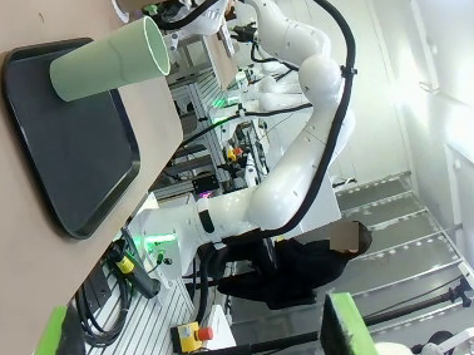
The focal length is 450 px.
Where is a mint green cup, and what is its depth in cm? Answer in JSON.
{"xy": [119, 59], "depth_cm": 59.0}
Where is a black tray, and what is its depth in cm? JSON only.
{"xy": [78, 143], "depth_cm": 65.9}
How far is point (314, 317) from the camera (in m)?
3.782
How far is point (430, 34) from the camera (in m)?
3.461
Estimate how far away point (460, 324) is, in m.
2.931
